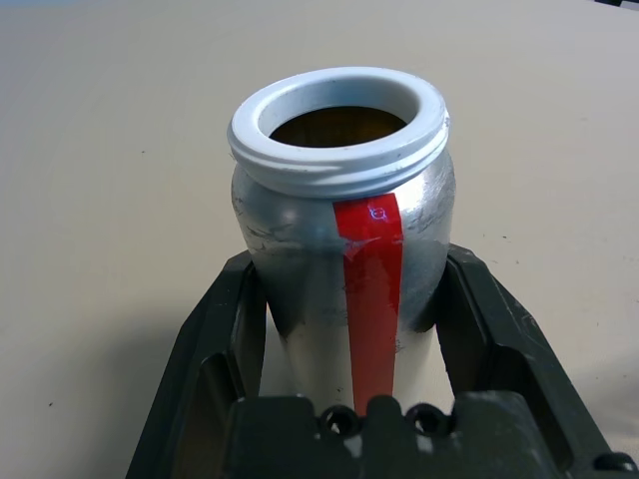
**Question:** If I drew a straight line from the spot at column 341, row 414 to the spot at column 522, row 334, how long would it be? Answer in millimetres. Leave out the unit.
**Answer:** 41

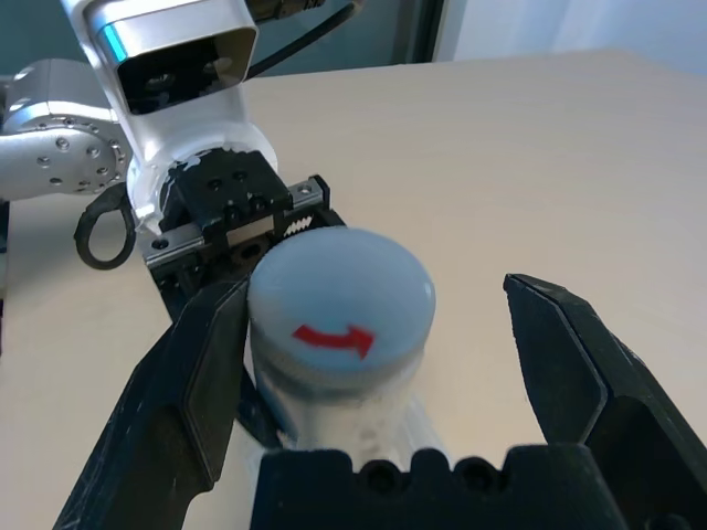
**Question:** If I drew a straight line from the spot at column 623, row 141 to the spot at column 175, row 168, how long would it be? Answer in millimetres. Leave out the unit.
**Answer:** 724

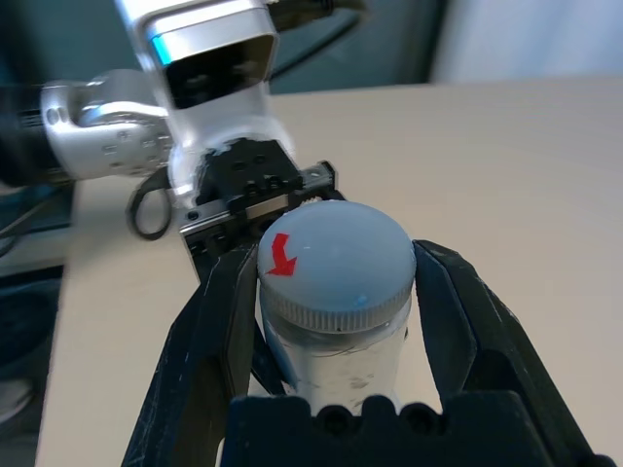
**Question:** If I drew a straight line from the spot at column 203, row 176 to the spot at column 190, row 219, how long would it be? Answer in millimetres. Leave out the unit.
**Answer:** 26

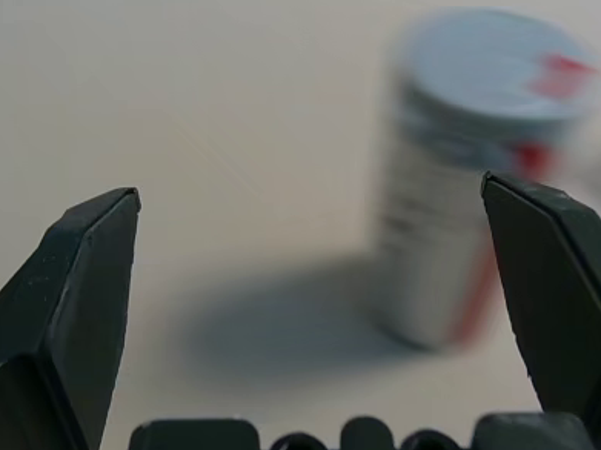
**Question:** If I drew a straight line from the spot at column 119, row 264 to the spot at column 6, row 443, how long would it be? Answer in millimetres. Leave out the unit.
**Answer:** 39

